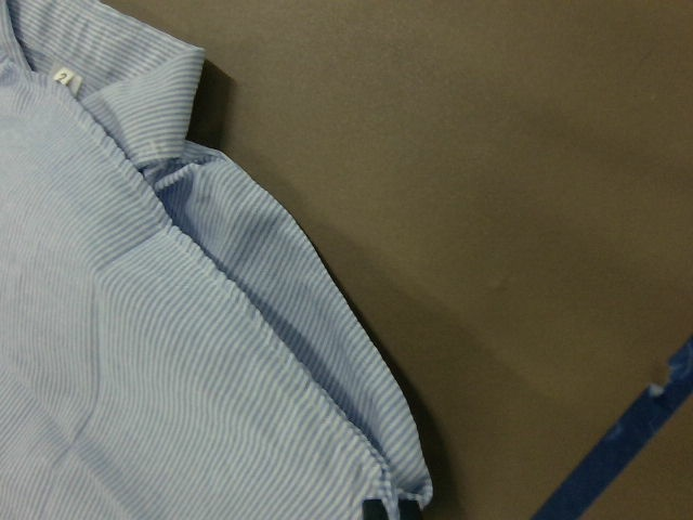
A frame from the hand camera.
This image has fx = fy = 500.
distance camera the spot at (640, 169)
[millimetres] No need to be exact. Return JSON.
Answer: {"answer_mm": 151}
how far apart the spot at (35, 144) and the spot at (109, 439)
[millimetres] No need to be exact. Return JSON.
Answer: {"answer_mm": 127}
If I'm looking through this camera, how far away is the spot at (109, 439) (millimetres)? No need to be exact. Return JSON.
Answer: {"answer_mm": 194}
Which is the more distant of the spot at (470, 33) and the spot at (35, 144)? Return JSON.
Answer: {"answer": "spot at (35, 144)"}
